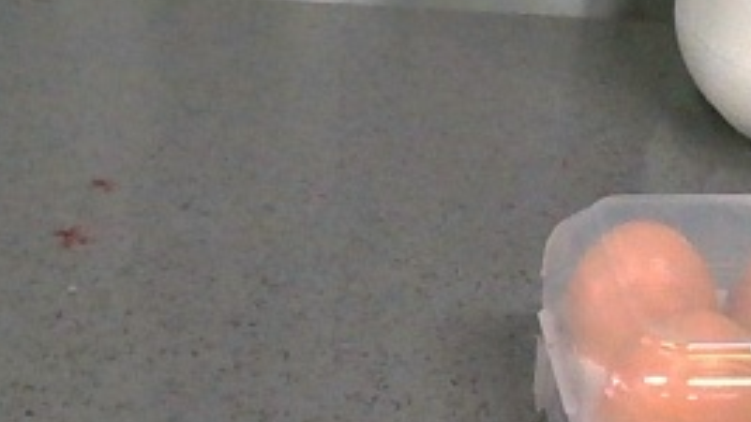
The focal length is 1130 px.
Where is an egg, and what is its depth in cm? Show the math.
Pixel: (645, 274)
Opposite edges: (566, 319), (696, 250)
Apparent span = √((696 - 566)² + (319 - 250)²) = 147 px
True span ≈ 3.8 cm
Depth = focal length × true span / apparent span = 1130 × 3.8 / 147 = 29.2 cm
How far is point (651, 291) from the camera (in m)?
0.283
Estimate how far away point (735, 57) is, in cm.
49.3
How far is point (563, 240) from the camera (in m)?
0.307
